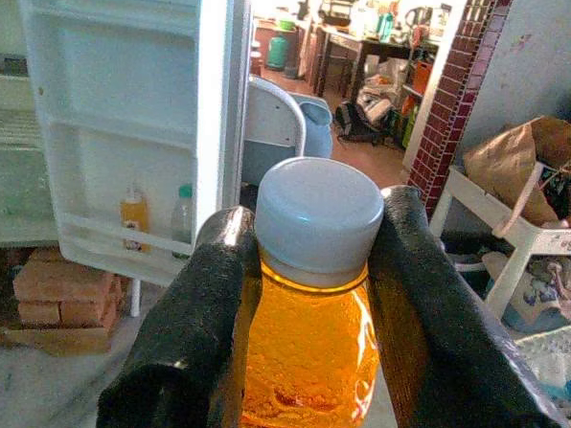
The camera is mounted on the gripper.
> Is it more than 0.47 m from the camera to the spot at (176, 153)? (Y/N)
Y
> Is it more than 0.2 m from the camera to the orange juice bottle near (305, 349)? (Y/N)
N
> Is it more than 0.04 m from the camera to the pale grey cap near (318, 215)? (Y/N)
Y
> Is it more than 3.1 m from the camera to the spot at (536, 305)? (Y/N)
N
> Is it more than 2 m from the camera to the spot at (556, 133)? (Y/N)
N
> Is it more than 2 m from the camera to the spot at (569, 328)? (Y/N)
N
